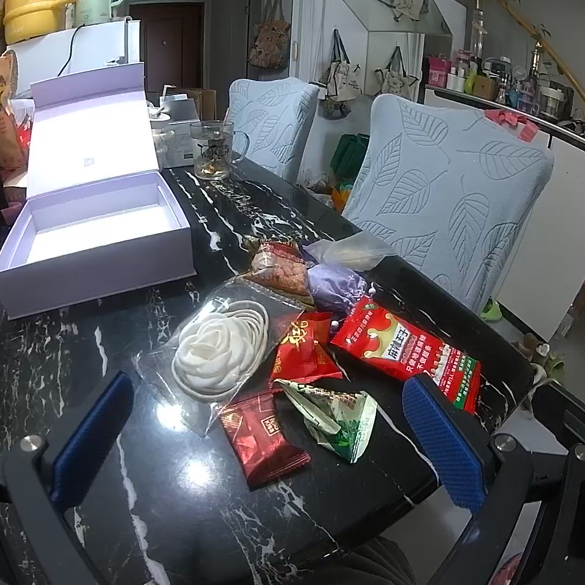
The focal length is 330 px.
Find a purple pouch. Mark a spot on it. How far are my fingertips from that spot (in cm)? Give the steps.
Where the fingertips would meet: pixel (263, 363), depth ≈ 13.1 cm
Purple pouch: pixel (336, 286), depth ≈ 29.4 cm
Ahead = object depth - fingertip depth = 29.4 - 13.1 = 16.3 cm
Right of the fingertips ≈ 6.5 cm
Down from the fingertips ≈ -2.7 cm
Total distance = sqrt(ahead^2 + right^2 + down^2) = sqrt(16.3^2 + 6.5^2 + (-2.7)^2) = 17.8 cm
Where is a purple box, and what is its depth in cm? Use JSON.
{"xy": [101, 226], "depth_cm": 43.5}
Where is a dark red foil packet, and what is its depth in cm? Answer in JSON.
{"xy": [267, 457], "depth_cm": 17.5}
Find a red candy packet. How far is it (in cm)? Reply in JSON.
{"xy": [374, 334], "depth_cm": 25.5}
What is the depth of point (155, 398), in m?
0.220
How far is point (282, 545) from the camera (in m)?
0.138
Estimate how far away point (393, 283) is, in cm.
35.2
